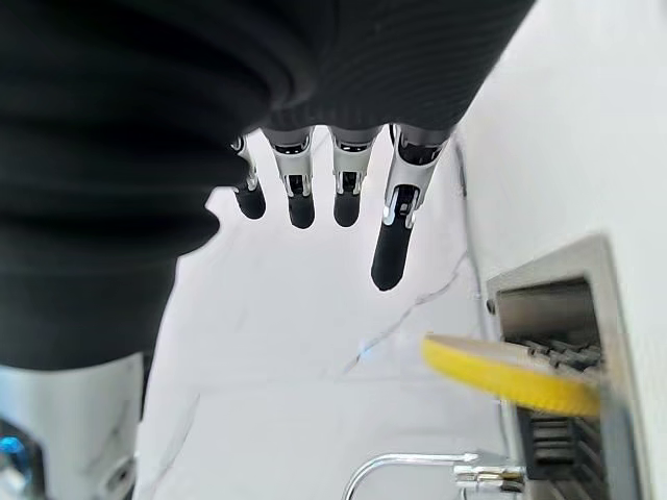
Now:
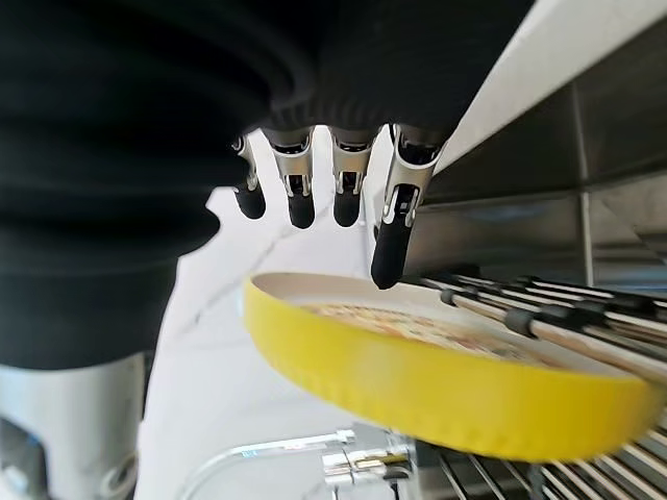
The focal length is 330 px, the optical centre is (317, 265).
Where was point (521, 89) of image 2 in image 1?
[529, 244]
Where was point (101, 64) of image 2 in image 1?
on the gripper
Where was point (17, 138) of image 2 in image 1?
on the gripper
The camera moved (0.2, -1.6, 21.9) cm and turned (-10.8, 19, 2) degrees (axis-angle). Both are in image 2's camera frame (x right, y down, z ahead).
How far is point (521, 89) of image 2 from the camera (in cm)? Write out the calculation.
Same point in image 1: (529, 244)
Lens distortion: small
With the camera's turn undone = (529, 244) rotated by (10.8, -19, -2) degrees = (399, 182)
Disparity in x = 399 - 521 = -122 px
Pixels from centre = 399 - 317 = 82 px
Depth = (focal length · move right - pixels from centre · move ahead) / disparity = (330 · 0.2 - 82 · 21.9) / (-122) = (66 - 1795.8) / (-122) = -1729.8 / (-122) = 14.2 cm
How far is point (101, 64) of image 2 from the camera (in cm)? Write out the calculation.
Same point in image 1: it moves with the camera, so can't triangulate
Depth ≈ 4.1 cm
